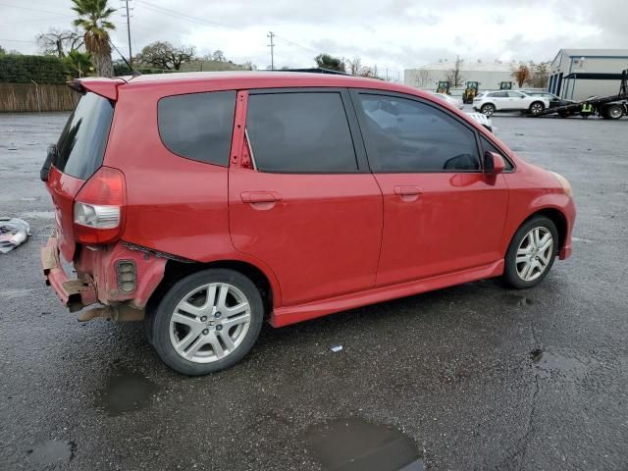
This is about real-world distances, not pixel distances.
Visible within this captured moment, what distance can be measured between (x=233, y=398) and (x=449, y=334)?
1.67 meters

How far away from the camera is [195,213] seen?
2.68m

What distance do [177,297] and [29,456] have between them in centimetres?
101

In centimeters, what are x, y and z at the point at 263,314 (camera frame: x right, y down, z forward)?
(-33, 51, 314)

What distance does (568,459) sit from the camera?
7.67 ft

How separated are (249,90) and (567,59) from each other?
47.7 m

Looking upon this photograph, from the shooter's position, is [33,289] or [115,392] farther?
[33,289]

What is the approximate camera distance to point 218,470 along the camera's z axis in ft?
7.42

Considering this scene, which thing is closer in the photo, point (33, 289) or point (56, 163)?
point (56, 163)

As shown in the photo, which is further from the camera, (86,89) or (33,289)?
(33,289)

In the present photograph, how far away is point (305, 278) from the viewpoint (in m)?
3.13

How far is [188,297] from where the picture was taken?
2.85 metres

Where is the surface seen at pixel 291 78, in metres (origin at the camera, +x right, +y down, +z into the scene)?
(-0.14, -1.00, 3.09)

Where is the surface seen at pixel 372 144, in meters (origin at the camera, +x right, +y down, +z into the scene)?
(0.39, -0.61, 3.27)

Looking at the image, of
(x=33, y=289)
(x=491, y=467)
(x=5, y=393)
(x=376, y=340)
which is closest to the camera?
(x=491, y=467)

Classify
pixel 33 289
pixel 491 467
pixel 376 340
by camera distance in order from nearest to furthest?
pixel 491 467 < pixel 376 340 < pixel 33 289

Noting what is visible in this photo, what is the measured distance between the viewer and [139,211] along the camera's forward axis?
8.41 ft

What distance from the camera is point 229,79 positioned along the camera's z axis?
2.88 m

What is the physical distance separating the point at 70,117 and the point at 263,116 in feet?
4.59

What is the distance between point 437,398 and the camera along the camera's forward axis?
2805 mm

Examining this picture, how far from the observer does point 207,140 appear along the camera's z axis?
2.79 metres

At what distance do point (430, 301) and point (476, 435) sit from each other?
167cm

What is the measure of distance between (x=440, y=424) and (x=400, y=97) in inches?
85.7
